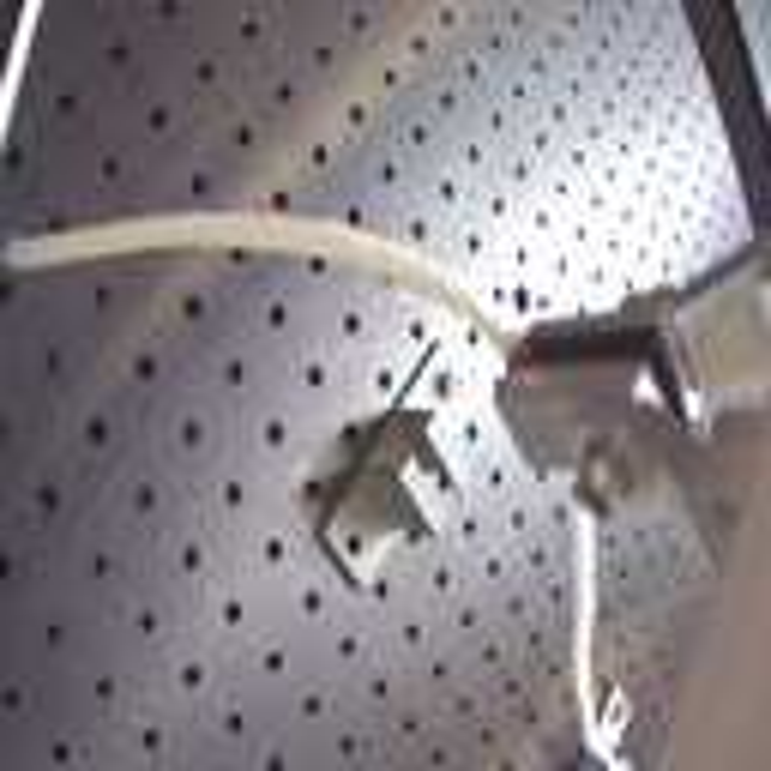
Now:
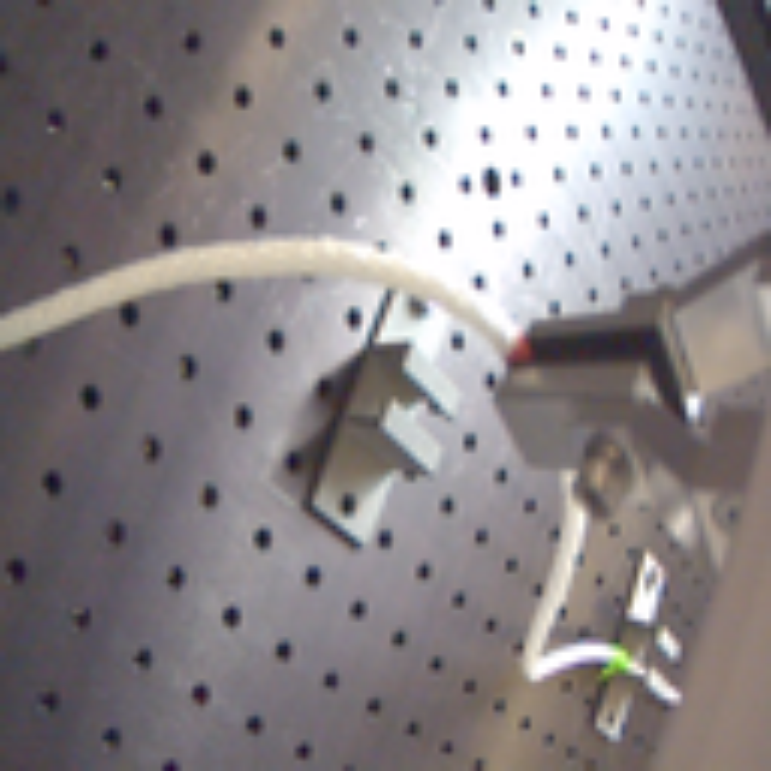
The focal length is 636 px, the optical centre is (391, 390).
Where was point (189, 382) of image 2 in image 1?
[234, 386]
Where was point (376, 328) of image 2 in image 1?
[404, 394]
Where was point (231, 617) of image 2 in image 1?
[233, 613]
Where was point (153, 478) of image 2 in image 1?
[187, 460]
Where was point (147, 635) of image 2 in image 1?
[154, 602]
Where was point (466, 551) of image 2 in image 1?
[452, 627]
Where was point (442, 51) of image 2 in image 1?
[495, 171]
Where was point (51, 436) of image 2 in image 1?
[104, 388]
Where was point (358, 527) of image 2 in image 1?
[360, 569]
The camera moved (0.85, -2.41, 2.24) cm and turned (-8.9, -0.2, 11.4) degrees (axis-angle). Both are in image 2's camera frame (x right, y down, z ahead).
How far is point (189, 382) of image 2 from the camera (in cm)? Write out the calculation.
In image 1: (234, 386)
Lens distortion: small
Corrected for the turn = (234, 386) rotated by (8.9, 0.2, -11.4) degrees = (227, 318)
Shift in y = 318 − 382 = -64 px
Pixels from centre = 318 − 390 = -72 px
Depth = (focal length × move down − pixels from centre × move ahead) ÷ shift = (636 × (-2.41) − (-72) × 2.24) ÷ (-64) = (-1532.76 − (-161.28)) ÷ (-64) = -1371.48 ÷ (-64) = 21.4 cm
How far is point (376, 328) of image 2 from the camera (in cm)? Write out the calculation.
In image 1: (404, 394)
Lens distortion: too large to triangulate
Depth ≈ 25.7 cm
